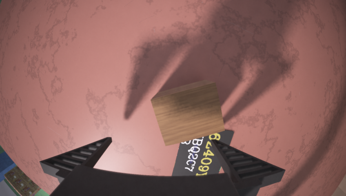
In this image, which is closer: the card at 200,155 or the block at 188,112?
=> the block
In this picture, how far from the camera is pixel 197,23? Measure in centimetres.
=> 11.7 centimetres
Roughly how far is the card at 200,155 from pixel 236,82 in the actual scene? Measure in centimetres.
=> 8.4 centimetres
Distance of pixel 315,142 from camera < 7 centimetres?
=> no
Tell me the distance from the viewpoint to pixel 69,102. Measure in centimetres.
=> 13.3 centimetres
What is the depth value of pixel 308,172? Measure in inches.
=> 5.9 inches
